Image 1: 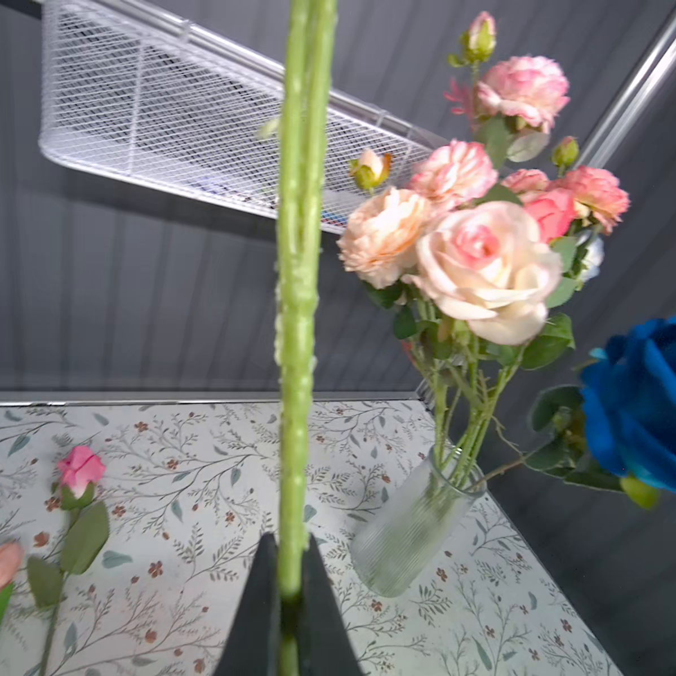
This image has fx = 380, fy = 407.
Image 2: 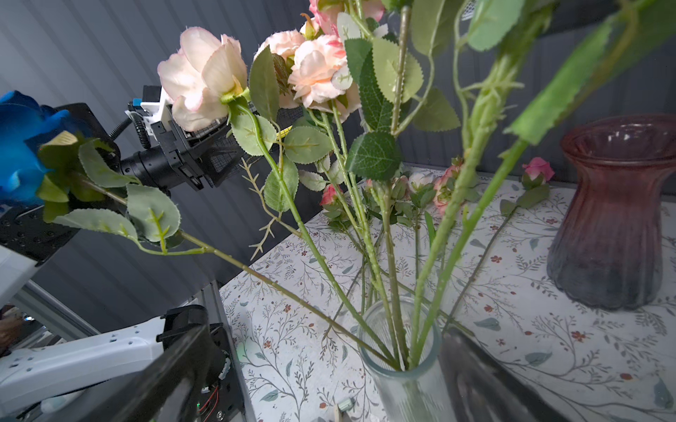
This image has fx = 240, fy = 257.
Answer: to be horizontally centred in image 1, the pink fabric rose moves left.
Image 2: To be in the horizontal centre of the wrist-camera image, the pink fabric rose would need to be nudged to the right.
